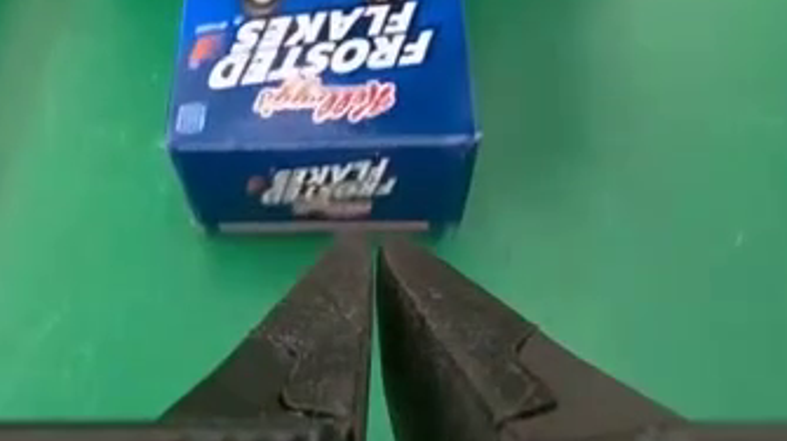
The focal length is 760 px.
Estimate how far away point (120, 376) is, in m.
0.183
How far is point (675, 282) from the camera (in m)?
0.186
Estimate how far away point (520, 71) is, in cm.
22.7
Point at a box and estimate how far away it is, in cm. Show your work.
Pixel: (320, 132)
Edges: (182, 27), (461, 21)
Apparent size = √((461 − 182)² + (27 − 21)²) = 279 px
Real size ≈ 6.8 cm
Depth = focal length × real size / apparent size = 760 × 6.8 / 279 = 18.5 cm
